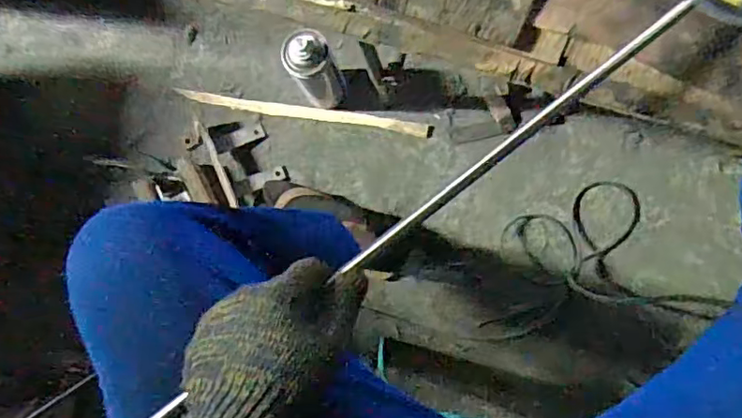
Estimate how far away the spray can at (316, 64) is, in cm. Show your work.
Edge pixels: (295, 31), (330, 109)
Real size ≈ 11.8 cm
Apparent size = √((330 - 295)² + (109 - 31)²) = 85 px
Focal length ≈ 570 px
Distance = focal length × real size / apparent size = 570 × 11.8 / 85 = 79.1 cm
